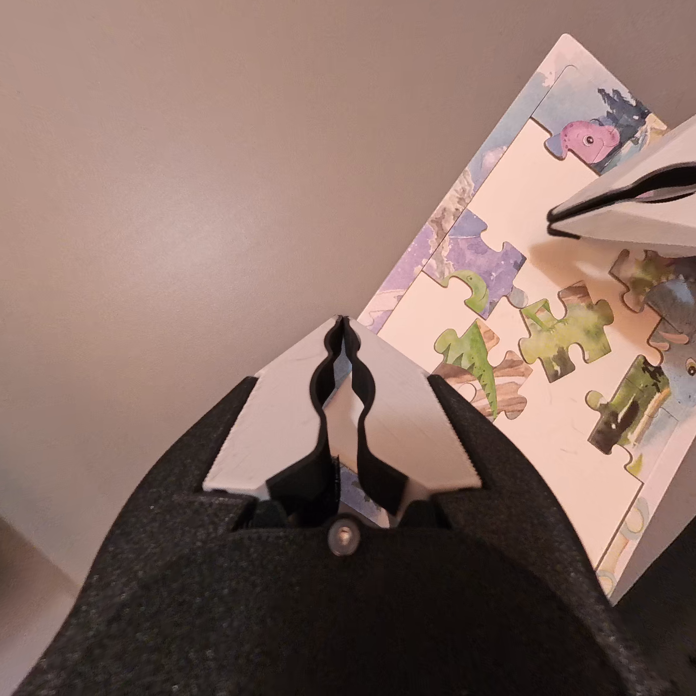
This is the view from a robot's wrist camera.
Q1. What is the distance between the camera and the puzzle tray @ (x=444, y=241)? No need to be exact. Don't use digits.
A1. Sixteen centimetres

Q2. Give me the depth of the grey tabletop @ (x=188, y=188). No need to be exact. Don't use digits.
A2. Fifteen centimetres

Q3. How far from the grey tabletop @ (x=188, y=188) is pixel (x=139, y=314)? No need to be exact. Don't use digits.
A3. Seven centimetres

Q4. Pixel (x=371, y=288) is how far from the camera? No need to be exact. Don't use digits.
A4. Sixteen centimetres

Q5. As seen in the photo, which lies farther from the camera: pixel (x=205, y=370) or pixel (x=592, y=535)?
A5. Pixel (x=592, y=535)

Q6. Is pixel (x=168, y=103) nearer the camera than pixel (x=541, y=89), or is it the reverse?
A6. Pixel (x=168, y=103)

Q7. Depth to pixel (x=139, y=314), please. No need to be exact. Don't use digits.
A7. Fourteen centimetres

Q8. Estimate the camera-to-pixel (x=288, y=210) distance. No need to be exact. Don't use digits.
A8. Fifteen centimetres

